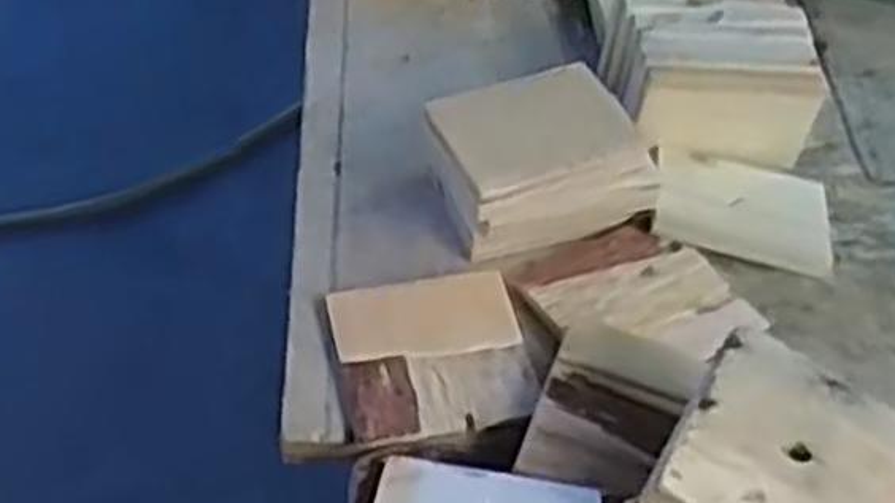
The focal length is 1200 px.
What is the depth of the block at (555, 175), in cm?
60.8
